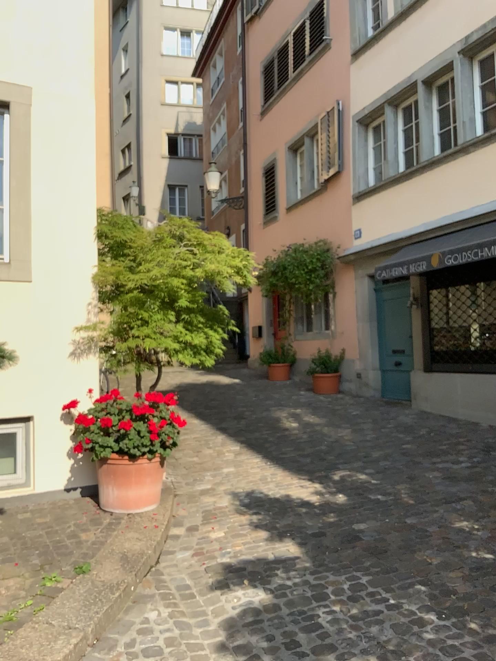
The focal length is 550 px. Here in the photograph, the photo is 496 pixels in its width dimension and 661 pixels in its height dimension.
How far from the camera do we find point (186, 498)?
447 cm

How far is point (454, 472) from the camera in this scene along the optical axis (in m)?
4.96

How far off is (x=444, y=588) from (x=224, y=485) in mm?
2281

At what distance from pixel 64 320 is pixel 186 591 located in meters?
2.35

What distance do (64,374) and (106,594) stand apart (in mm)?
2036

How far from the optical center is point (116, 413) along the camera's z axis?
403cm

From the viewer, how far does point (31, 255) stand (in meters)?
4.28

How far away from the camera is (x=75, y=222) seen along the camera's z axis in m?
4.45

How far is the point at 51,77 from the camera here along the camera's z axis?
4414 millimetres

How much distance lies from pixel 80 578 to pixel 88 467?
162 cm

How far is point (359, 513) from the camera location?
3.98 m

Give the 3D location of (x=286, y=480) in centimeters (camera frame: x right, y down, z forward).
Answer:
(33, 134, 491)

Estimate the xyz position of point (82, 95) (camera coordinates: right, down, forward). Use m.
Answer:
(-1.35, -1.89, 4.51)

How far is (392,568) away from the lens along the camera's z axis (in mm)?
3119

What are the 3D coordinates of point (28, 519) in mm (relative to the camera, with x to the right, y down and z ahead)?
(-1476, 1274, 3713)

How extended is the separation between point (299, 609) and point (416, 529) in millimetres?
1271

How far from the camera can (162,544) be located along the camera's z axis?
138 inches

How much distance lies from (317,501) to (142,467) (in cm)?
139
